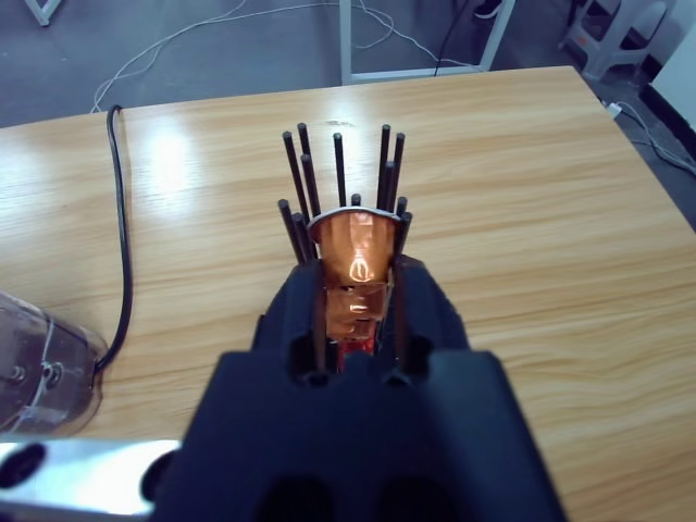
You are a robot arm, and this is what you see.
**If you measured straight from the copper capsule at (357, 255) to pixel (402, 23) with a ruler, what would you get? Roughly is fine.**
240 cm

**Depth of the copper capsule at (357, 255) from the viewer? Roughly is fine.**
12 cm

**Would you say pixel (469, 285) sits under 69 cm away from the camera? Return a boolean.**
true

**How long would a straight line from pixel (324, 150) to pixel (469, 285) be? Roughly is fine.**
24 cm

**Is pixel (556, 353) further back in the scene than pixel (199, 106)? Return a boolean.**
false

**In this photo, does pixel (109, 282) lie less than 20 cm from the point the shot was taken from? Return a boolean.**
false

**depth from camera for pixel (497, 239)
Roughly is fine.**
35 cm

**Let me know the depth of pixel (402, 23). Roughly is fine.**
195 cm

